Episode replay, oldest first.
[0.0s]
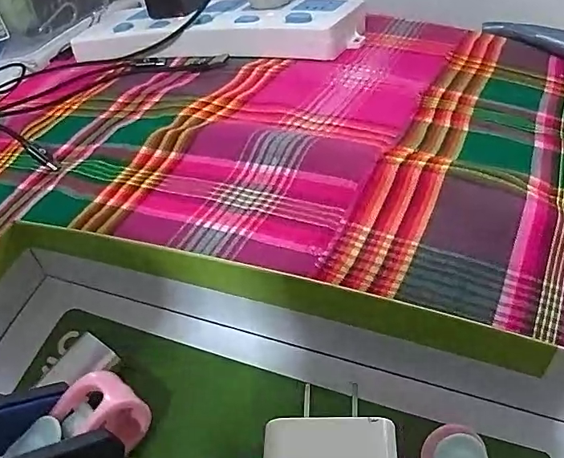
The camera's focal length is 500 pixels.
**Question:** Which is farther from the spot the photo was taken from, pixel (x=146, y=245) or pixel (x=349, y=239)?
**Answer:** Pixel (x=349, y=239).

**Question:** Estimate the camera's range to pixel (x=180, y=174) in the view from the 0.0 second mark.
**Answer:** 245 mm.

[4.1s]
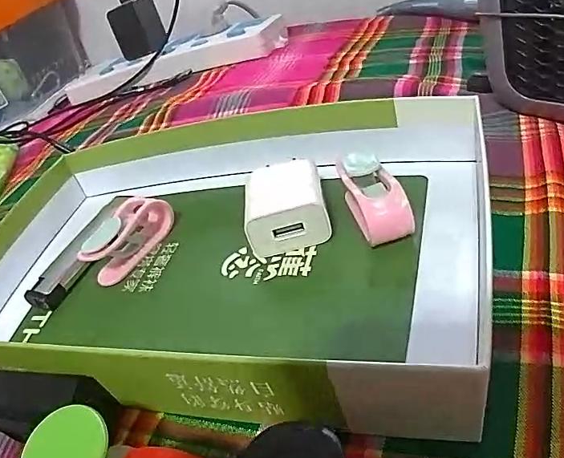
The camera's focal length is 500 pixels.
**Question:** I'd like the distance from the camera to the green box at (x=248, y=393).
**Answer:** 128 mm.

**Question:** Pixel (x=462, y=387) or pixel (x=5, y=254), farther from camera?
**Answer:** Pixel (x=5, y=254).

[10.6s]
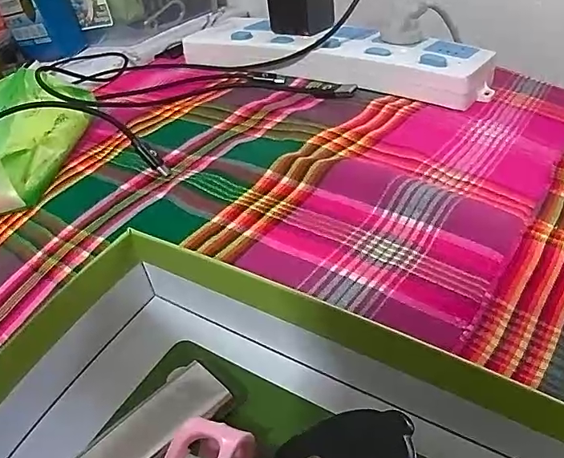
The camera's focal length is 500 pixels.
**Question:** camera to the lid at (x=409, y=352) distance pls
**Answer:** 126 mm.

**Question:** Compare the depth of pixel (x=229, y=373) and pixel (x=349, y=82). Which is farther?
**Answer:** Pixel (x=349, y=82).

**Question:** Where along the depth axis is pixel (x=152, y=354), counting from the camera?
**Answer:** 173 mm.

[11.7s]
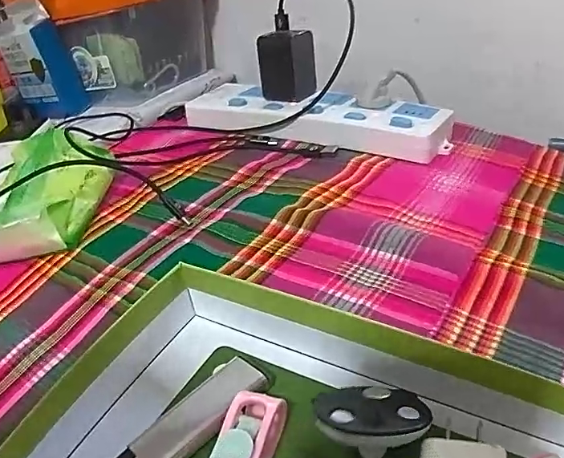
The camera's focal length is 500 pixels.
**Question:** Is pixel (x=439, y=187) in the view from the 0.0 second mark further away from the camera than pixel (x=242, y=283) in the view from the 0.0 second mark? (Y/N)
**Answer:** Y.

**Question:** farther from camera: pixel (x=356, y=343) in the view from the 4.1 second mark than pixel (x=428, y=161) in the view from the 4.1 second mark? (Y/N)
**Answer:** N.

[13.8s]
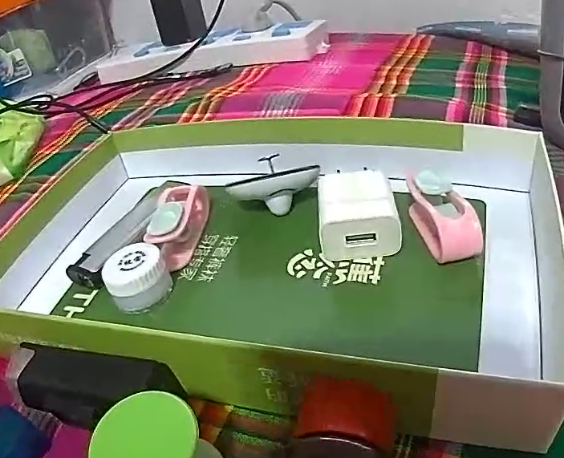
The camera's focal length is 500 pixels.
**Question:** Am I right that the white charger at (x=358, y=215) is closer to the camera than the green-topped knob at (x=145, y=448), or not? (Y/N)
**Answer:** N.

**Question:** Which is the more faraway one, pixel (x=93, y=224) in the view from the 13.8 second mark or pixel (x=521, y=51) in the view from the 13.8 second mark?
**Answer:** Pixel (x=521, y=51) in the view from the 13.8 second mark.

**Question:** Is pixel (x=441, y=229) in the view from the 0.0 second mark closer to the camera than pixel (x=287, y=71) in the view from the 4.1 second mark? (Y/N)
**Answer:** Y.

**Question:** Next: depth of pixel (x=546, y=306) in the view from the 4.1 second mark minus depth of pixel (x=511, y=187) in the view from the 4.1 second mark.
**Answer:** -54 mm.

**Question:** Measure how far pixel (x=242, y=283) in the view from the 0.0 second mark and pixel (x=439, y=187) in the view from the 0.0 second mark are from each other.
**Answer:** 101 mm.

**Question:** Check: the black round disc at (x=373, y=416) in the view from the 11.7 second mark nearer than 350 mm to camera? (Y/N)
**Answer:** Y.

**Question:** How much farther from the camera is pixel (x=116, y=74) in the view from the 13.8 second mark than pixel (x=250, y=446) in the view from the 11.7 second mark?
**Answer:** 363 mm.

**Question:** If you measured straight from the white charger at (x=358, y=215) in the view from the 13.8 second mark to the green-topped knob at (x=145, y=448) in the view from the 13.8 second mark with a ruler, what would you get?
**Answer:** 119 mm.

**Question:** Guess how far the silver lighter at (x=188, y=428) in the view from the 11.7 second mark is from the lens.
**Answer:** 185 mm.

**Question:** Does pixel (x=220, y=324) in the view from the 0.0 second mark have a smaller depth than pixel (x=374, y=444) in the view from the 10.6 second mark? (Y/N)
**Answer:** N.

